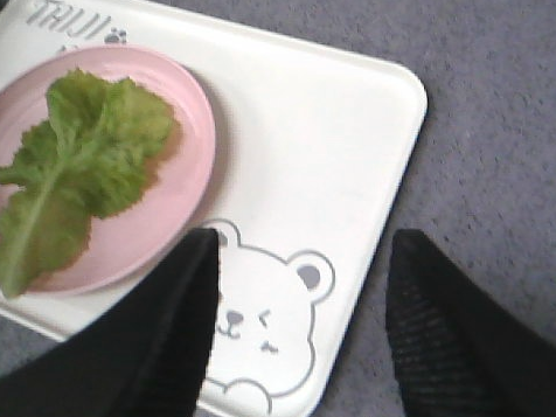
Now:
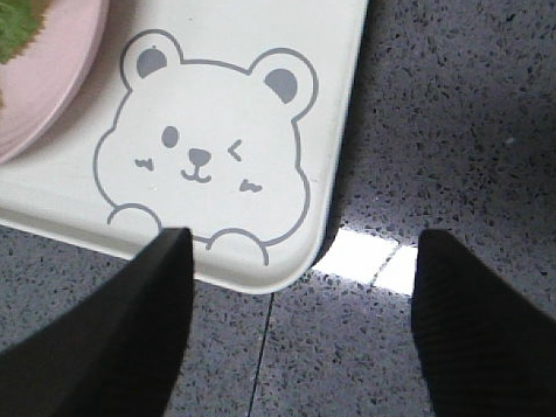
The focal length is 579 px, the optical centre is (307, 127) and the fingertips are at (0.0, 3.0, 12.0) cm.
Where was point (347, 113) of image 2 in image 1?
[355, 305]
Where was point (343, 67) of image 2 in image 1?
[357, 273]
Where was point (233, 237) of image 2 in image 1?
[246, 386]
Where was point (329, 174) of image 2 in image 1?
[334, 348]
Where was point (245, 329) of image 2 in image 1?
out of view
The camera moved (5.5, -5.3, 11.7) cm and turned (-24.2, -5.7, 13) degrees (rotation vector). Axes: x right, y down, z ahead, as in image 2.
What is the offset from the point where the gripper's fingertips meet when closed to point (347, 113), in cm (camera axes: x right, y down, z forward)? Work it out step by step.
Same point in image 1: (355, 305)
Lens distortion: small
With the camera's turn undone = (355, 305) rotated by (24.2, 5.7, -13) degrees = (422, 36)
Parallax in y = 36 - 113 = -77 px
Pixels from centre = 36 - 127 = -91 px
Depth = (focal length * move down - pixels from centre * move ahead) / parallax = (579 * (-5.3) - (-91) * 11.7) / (-77) = (-3068.7 - (-1064.7)) / (-77) = -2004 / (-77) = 26.0 cm
Right of the camera = (x - centre x) * depth / focal length = (347 - 307) * 26.0 / 579 = 1.8 cm
Down from the camera = (y - centre y) * depth / focal length = (113 - 127) * 26.0 / 579 = -0.6 cm
From the fingertips = (right, down, depth) - fingertips = (1.8, -0.6, 26.0) - (0.0, 3.0, 12.0) = (1.8, -3.6, 14.0) cm
If I closed now, would that point be between the fingertips? no
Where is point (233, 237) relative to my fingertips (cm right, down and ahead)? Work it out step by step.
Same point in image 1: (246, 386)
Lens distortion: small
With the camera's turn undone = (246, 386) rotated by (24.2, 5.7, -13) degrees = (335, 128)
Parallax in y = 128 - 237 = -109 px
Pixels from centre = 128 - 127 = 1 px
Depth = (focal length * move down - pixels from centre * move ahead) / parallax = (579 * (-5.3) - 1 * 11.7) / (-109) = (-3068.7 - 11.7) / (-109) = -3080.4 / (-109) = 28.3 cm
Right of the camera = (x - centre x) * depth / focal length = (233 - 307) * 28.3 / 579 = -3.6 cm
Down from the camera = (y - centre y) * depth / focal length = (237 - 127) * 28.3 / 579 = 5.4 cm
From the fingertips = (right, down, depth) - fingertips = (-3.6, 5.4, 28.3) - (0.0, 3.0, 12.0) = (-3.6, 2.4, 16.3) cm
If I closed now, would that point be between the fingertips? no
